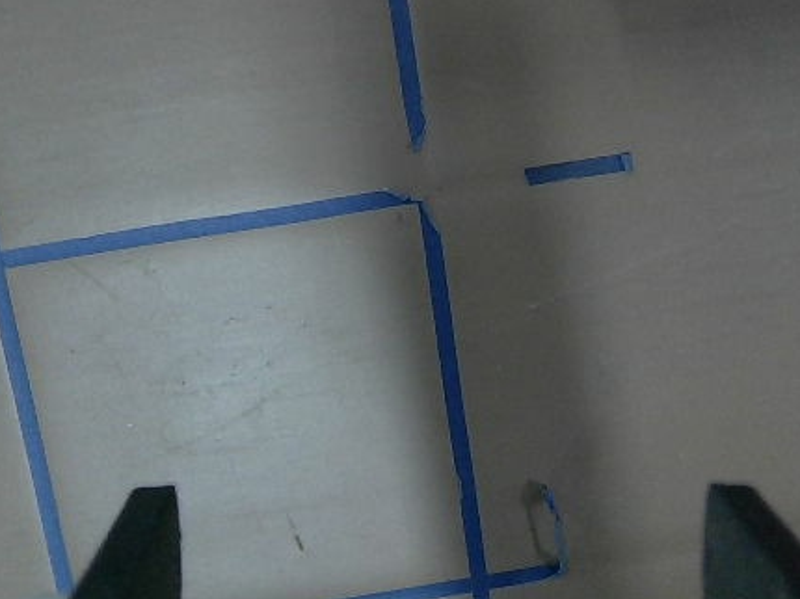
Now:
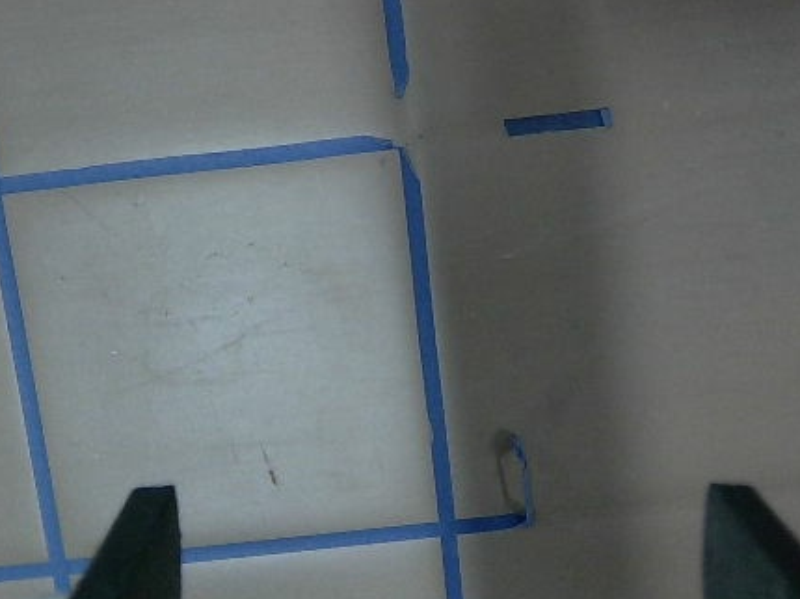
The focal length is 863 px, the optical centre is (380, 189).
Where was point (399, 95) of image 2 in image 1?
[416, 149]
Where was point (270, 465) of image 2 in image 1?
[296, 531]
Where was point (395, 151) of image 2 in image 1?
[414, 205]
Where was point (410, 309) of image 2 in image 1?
[434, 365]
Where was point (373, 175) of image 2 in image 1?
[392, 231]
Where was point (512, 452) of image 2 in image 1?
[543, 504]
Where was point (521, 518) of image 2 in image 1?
[554, 568]
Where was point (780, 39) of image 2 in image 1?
[797, 78]
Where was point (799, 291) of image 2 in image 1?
out of view
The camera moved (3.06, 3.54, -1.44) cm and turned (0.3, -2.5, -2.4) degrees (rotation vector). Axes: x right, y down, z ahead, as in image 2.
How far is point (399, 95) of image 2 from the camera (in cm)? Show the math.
In image 1: (416, 149)
Lens distortion: small
With the camera's turn undone = (416, 149) rotated by (-0.3, 2.5, 2.4) degrees = (455, 156)
Shift in y = 156 - 95 = 61 px
Pixels from centre = 156 - 189 = -33 px
Depth = (focal length * move down - pixels from centre * move ahead) / shift = (863 * 3.54 - (-33) * (-1.44)) / 61 = (3055.02 - 47.52) / 61 = 3007.5 / 61 = 49.3 cm
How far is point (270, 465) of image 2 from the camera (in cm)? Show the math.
In image 1: (296, 531)
Lens distortion: small
With the camera's turn undone = (296, 531) rotated by (-0.3, 2.5, 2.4) degrees = (319, 532)
Shift in y = 532 - 465 = 67 px
Pixels from centre = 532 - 189 = 343 px
Depth = (focal length * move down - pixels from centre * move ahead) / shift = (863 * 3.54 - 343 * (-1.44)) / 67 = (3055.02 - (-493.92)) / 67 = 3548.94 / 67 = 53.0 cm
